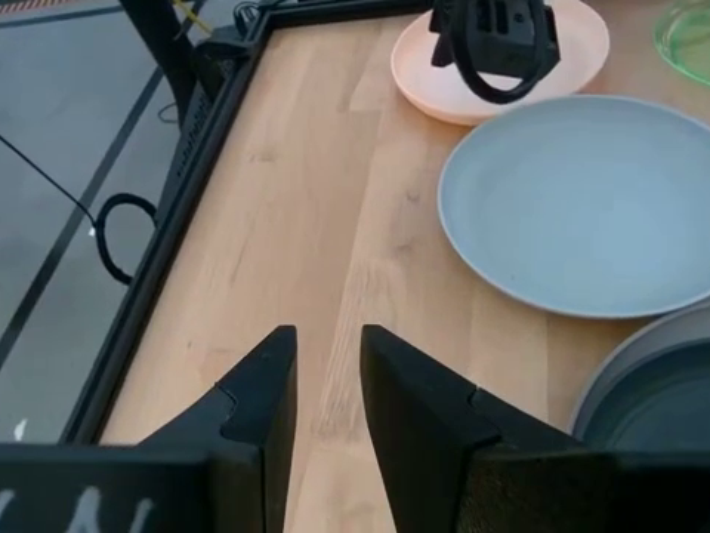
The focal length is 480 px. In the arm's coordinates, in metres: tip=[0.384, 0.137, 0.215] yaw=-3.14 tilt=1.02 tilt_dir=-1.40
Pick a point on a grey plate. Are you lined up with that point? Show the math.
Grey plate: pixel (596, 191)
Spot straight below the gripper: (404, 522)
Error right in the image: about 0.173 m
Error up in the image: about 0.212 m
Image right, in the arm's axes = (cos(yaw), sin(yaw)) = (cos(-3.14), sin(-3.14)) = (-1.000, -0.002)
Image up, in the arm's axes = (-sin(yaw), cos(yaw)) = (0.002, -1.000)
Move = error right * image right + error up * image up = 0.173 * (-1.000, -0.002) + 0.212 * (0.002, -1.000) = (-0.173, -0.212) m
Target = tip + move = (0.384, 0.137) + (-0.173, -0.212) = (0.211, -0.075) m
Length of the move = sqrt((-0.173)^2 + (-0.212)^2) = 0.274 m
Lined up (within 0.02 m)? 0.274 >= 0.02, so no
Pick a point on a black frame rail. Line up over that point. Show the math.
Black frame rail: pixel (96, 400)
Spot straight below the gripper: (404, 522)
Error right in the image: about -0.213 m
Error up in the image: about 0.087 m
Image right, in the arm's axes = (cos(yaw), sin(yaw)) = (cos(-3.14), sin(-3.14)) = (-1.000, -0.002)
Image up, in the arm's axes = (-sin(yaw), cos(yaw)) = (0.002, -1.000)
Move = error right * image right + error up * image up = -0.213 * (-1.000, -0.002) + 0.087 * (0.002, -1.000) = (0.213, -0.087) m
Target = tip + move = (0.384, 0.137) + (0.213, -0.087) = (0.597, 0.050) m
Length of the move = sqrt(0.213^2 + (-0.087)^2) = 0.230 m
Already lined up (within 0.02 m)? 0.230 >= 0.02, so no
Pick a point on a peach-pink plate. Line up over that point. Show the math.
Peach-pink plate: pixel (432, 86)
Spot straight below the gripper: (404, 522)
Error right in the image: about 0.082 m
Error up in the image: about 0.370 m
Image right, in the arm's axes = (cos(yaw), sin(yaw)) = (cos(-3.14), sin(-3.14)) = (-1.000, -0.002)
Image up, in the arm's axes = (-sin(yaw), cos(yaw)) = (0.002, -1.000)
Move = error right * image right + error up * image up = 0.082 * (-1.000, -0.002) + 0.370 * (0.002, -1.000) = (-0.081, -0.370) m
Target = tip + move = (0.384, 0.137) + (-0.081, -0.370) = (0.303, -0.233) m
Length of the move = sqrt((-0.081)^2 + (-0.370)^2) = 0.379 m
Already lined up (within 0.02 m)? 0.379 >= 0.02, so no
